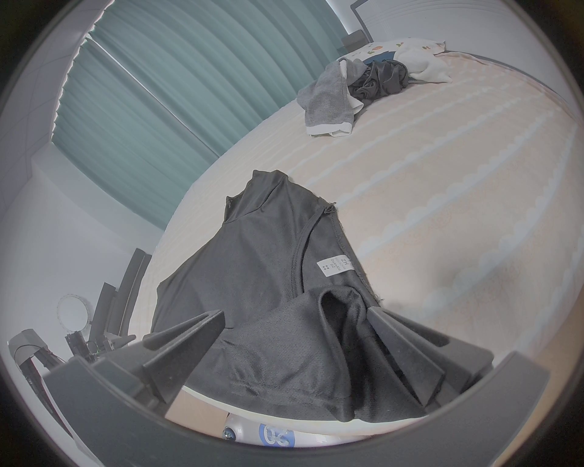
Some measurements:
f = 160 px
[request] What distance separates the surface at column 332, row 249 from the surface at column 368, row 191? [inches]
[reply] roughly 3.5 inches
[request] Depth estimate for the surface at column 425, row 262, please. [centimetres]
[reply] roughly 10.9 centimetres
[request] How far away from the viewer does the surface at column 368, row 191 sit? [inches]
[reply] roughly 7.2 inches
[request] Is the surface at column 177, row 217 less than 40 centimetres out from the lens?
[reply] no
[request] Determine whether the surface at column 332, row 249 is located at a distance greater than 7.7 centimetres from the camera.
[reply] yes
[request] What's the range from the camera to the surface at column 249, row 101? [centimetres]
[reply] roughly 112.9 centimetres
